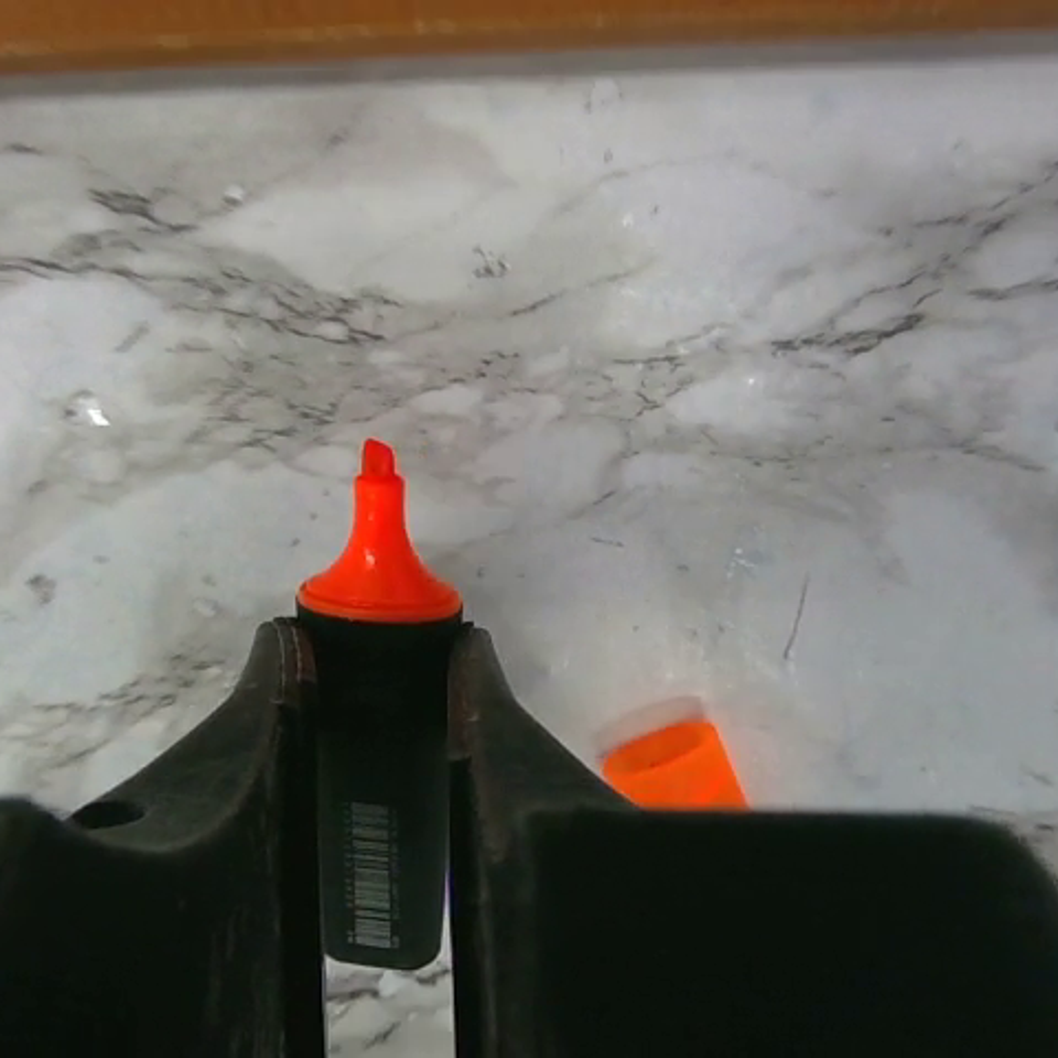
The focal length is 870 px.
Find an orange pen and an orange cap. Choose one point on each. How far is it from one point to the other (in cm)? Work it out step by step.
Orange pen: at (375, 560), depth ≈ 13.7 cm
Orange cap: at (675, 761), depth ≈ 19.1 cm
Gap across the image ≈ 7.8 cm
Depth gap = 19.1 - 13.7 = 5.4 cm
Straight-line distance = √(gap across the image² + depth gap²) = √(7.8² + 5.4²) = 9.5 cm
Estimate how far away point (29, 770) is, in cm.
22.1
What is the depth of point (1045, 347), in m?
0.178
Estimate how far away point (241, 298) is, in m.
0.192
